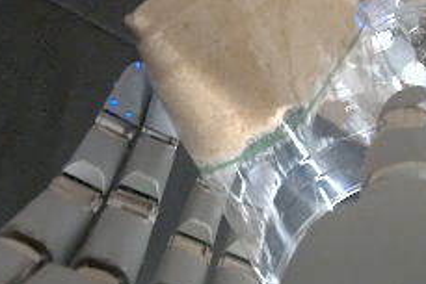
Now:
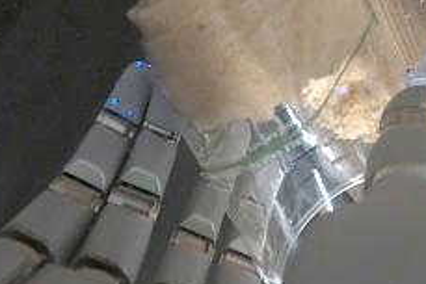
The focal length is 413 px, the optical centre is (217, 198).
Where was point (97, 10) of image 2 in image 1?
[22, 38]
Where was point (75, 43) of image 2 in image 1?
[14, 78]
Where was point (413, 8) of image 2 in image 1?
out of view
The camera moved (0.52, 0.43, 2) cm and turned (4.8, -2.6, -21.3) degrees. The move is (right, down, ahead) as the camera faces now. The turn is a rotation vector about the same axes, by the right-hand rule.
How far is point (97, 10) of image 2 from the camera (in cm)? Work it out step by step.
Match in image 1: (22, 38)
Lens distortion: small, but non-square pixels can throw off triangulation
Estimated depth ~ 45.5 cm
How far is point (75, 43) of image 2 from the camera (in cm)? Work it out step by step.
Match in image 1: (14, 78)
Lens distortion: small, but non-square pixels can throw off triangulation
Estimated depth ~ 43.6 cm
